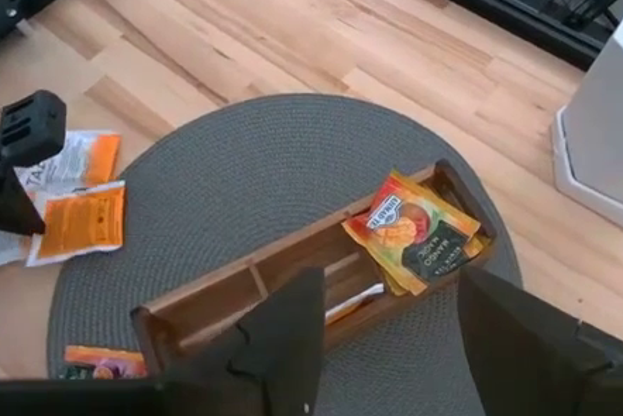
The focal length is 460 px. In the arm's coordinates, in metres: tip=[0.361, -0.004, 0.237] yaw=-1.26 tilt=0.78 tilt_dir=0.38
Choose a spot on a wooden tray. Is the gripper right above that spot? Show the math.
Wooden tray: pixel (258, 282)
Going straight down, the gripper lands at: (388, 371)
Gap right in the picture ~ -0.090 m
Gap up in the picture ~ 0.055 m
Picture right, in the arm's axes = (cos(yaw), sin(yaw)) = (cos(-1.26), sin(-1.26)) = (0.306, -0.952)
Picture up, in the arm's axes = (-sin(yaw), cos(yaw)) = (0.952, 0.306)
Move = gap right * picture right + gap up * picture up = -0.090 * (0.306, -0.952) + 0.055 * (0.952, 0.306) = (0.025, 0.103) m
Target = tip + move = (0.361, -0.004) + (0.025, 0.103) = (0.386, 0.099) m
Length of the move = sqrt(0.025**2 + 0.103**2) = 0.106 m
Lined up (within 0.02 m)? 0.106 >= 0.02, so no
